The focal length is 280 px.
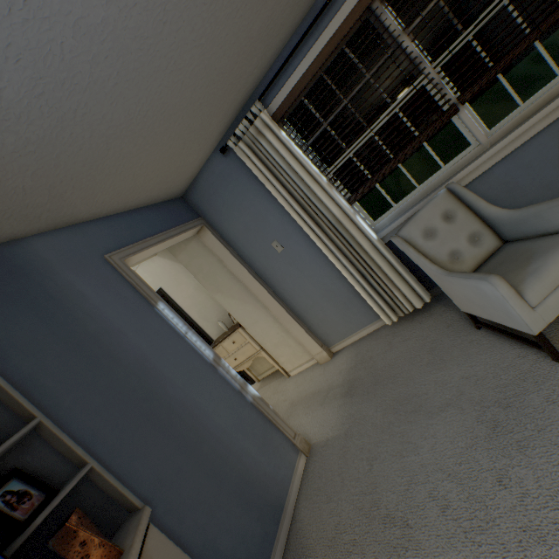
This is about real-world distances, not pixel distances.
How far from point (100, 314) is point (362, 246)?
2075 mm

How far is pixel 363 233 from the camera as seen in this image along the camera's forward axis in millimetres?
2535

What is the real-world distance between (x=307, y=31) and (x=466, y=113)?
134cm

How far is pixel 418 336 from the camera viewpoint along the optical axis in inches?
93.8

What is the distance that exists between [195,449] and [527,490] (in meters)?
1.63

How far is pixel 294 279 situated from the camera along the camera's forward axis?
3.10 meters

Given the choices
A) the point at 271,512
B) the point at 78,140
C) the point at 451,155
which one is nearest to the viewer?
the point at 78,140

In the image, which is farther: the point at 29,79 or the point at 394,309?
the point at 394,309

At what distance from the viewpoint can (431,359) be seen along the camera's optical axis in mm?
2062

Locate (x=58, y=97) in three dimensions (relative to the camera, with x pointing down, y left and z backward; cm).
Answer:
(-79, 96, -121)

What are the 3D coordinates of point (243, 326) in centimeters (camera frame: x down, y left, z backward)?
(60, 47, -362)

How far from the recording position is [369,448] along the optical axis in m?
1.85

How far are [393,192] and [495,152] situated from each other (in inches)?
369

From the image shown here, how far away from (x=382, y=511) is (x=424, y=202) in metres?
2.17

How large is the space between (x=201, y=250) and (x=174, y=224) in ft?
2.02

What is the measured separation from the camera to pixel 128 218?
94.7 inches

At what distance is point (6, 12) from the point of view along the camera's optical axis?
879 mm

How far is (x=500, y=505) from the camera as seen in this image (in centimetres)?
114

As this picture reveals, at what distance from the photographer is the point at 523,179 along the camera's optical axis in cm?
211

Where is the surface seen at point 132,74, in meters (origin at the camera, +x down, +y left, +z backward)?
(-1.02, 0.74, -1.40)

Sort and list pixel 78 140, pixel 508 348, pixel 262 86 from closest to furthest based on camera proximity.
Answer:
pixel 78 140
pixel 508 348
pixel 262 86

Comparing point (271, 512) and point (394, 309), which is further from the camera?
point (394, 309)

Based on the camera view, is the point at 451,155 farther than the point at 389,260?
Yes
